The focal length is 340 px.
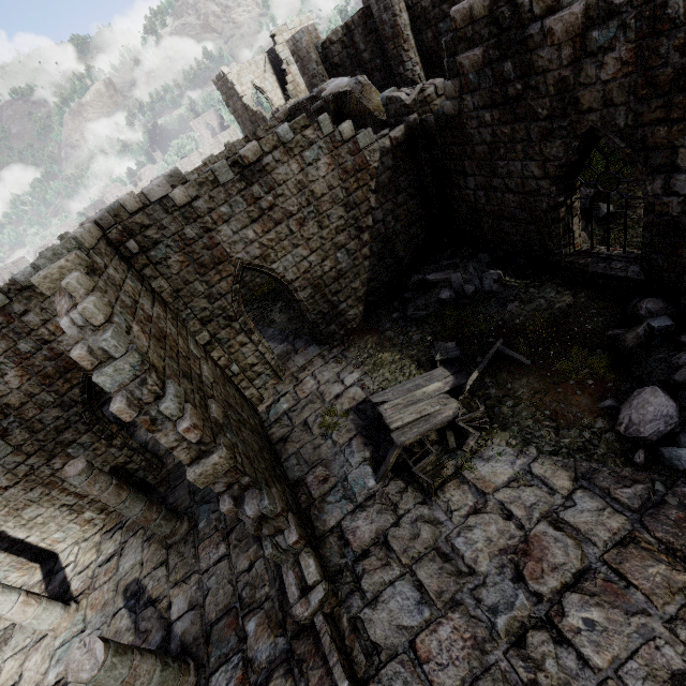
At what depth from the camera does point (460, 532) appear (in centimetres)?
625

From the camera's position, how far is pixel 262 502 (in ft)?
20.8

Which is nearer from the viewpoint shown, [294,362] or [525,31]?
[525,31]

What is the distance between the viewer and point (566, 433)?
663cm

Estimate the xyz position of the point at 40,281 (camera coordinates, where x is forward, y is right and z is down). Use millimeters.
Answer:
(5641, -4980, -1014)

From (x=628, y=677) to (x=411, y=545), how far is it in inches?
125

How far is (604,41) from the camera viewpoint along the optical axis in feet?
18.1

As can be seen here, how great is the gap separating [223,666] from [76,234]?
339 inches

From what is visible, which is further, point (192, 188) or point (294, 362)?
point (294, 362)

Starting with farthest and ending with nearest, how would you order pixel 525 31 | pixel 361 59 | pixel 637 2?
pixel 361 59
pixel 525 31
pixel 637 2

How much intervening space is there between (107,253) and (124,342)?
10.7ft

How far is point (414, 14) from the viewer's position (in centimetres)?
1500

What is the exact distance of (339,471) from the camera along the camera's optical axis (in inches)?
332

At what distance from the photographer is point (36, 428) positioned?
9500 millimetres

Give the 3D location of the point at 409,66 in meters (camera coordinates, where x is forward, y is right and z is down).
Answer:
(16.09, 3.14, -12.95)

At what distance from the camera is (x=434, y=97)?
10.1m

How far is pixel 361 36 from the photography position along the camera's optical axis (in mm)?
16484

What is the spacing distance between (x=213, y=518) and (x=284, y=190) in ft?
30.2

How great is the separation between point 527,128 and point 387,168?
13.9 feet

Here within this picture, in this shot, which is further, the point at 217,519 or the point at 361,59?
the point at 361,59

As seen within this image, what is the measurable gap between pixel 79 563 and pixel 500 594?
38.8 ft

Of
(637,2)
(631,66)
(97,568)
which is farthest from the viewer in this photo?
(97,568)

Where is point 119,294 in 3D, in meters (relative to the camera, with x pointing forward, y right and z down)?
(6.61, -4.30, -0.94)
